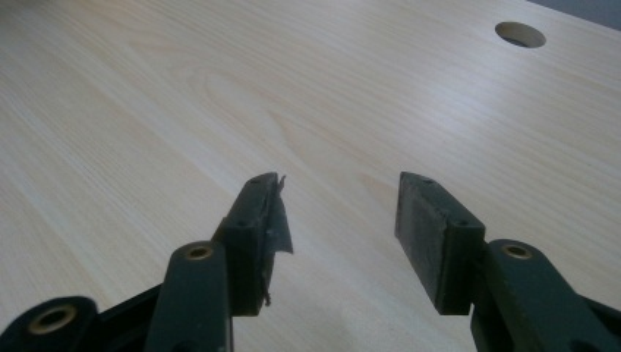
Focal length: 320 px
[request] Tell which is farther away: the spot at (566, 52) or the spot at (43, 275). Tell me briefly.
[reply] Looks like the spot at (566, 52).
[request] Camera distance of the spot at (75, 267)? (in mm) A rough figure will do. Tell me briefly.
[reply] Close to 169mm.
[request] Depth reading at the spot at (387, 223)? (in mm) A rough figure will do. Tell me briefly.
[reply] 193mm, roughly.
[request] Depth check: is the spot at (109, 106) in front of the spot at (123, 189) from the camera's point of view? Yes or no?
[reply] no
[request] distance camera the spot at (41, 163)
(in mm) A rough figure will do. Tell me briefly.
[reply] 207mm from the camera.
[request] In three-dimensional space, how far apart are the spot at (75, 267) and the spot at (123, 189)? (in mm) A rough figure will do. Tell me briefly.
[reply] Estimated: 51mm.
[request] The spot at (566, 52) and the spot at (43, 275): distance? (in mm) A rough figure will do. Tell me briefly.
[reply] They're about 451mm apart.
